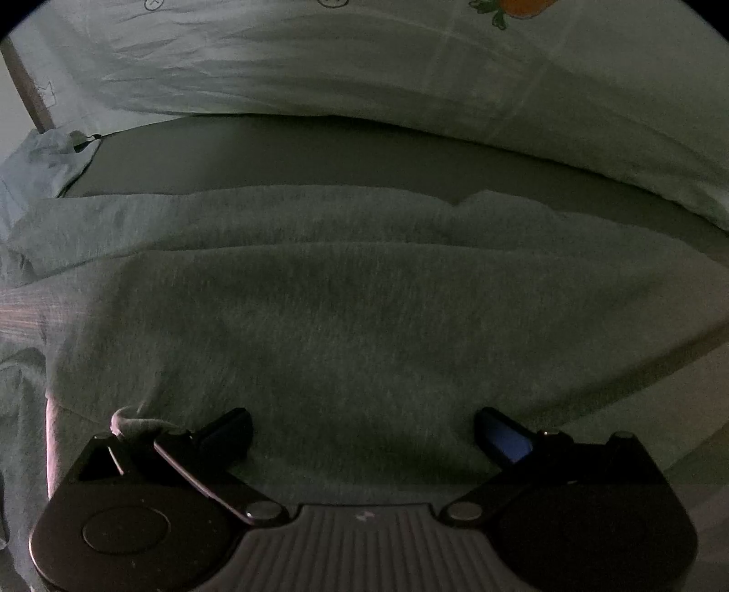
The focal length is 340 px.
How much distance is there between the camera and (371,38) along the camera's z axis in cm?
19.8

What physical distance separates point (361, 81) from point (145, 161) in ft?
0.798

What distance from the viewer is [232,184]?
0.240 metres

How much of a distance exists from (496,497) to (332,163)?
0.257 meters

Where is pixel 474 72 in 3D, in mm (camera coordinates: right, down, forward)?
(86, -207, 206)

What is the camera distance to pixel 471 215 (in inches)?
7.73

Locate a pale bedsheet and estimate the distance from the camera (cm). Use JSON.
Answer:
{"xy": [365, 59], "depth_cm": 21.7}

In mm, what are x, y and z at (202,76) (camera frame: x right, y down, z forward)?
(-171, -266, 252)

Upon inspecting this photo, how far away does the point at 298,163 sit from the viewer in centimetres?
25.1

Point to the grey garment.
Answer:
(365, 310)

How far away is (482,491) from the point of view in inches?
2.68

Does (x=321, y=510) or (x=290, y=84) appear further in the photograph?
(x=290, y=84)

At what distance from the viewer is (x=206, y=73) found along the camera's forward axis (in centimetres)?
24.8

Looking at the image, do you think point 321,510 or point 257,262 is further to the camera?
point 257,262

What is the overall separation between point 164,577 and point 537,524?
0.068 meters

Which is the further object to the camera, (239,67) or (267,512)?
(239,67)

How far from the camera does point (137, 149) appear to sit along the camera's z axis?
30.8cm

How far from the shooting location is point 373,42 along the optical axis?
20.1cm

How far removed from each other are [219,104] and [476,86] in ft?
0.881
